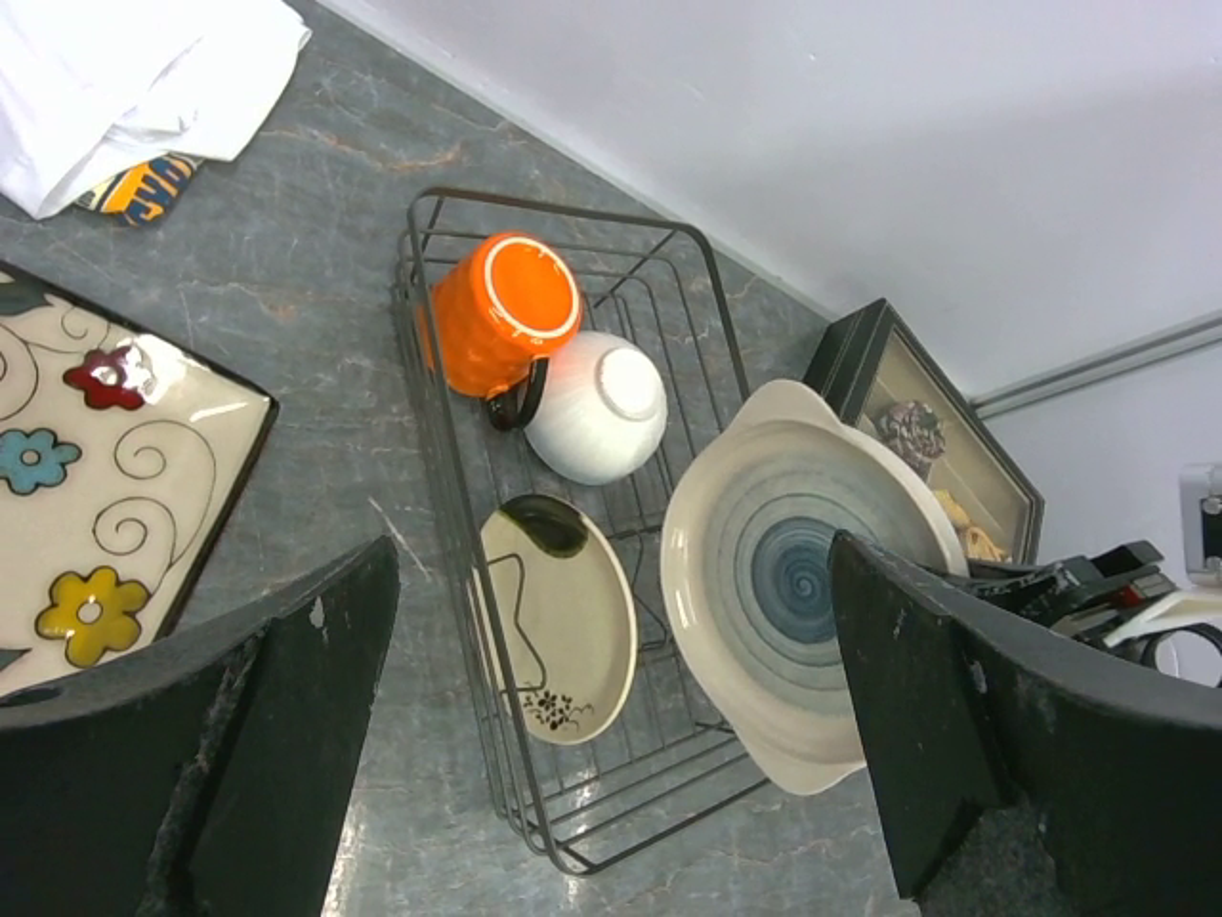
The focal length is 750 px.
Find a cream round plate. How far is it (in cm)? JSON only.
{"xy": [558, 577], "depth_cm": 46.0}
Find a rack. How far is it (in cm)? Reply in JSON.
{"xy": [587, 803], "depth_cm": 52.2}
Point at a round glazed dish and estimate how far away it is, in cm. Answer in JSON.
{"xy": [757, 511], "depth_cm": 41.2}
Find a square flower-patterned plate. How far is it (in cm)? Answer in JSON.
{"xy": [128, 438], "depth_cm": 41.0}
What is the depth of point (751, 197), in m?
0.749
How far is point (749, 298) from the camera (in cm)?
78.6
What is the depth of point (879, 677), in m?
0.121
